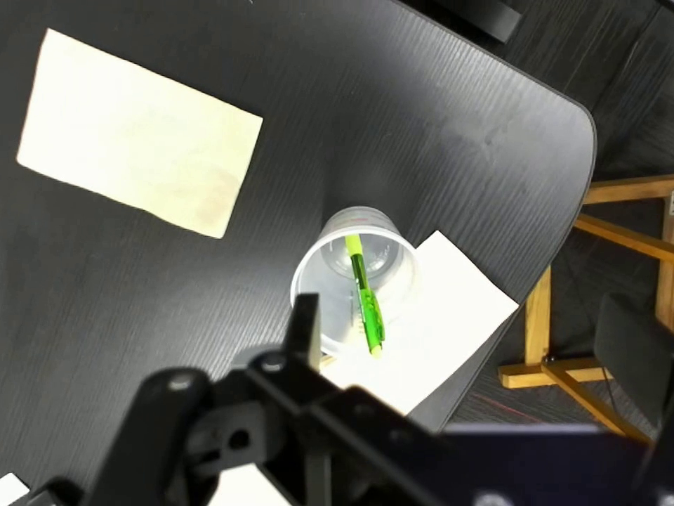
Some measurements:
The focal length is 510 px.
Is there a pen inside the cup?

Yes, there is.

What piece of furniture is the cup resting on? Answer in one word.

Table

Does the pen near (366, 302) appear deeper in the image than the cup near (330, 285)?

no

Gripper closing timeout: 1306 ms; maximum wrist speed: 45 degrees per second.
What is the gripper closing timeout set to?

The gripper closing timeout is set to 1306 ms.

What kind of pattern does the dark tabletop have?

Fine wood-grain streaks

